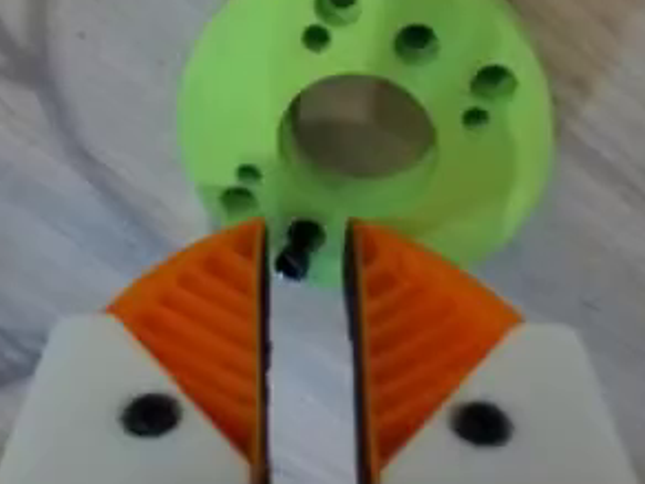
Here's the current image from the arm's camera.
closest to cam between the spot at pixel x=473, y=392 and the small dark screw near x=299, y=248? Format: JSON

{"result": "spot at pixel x=473, y=392"}

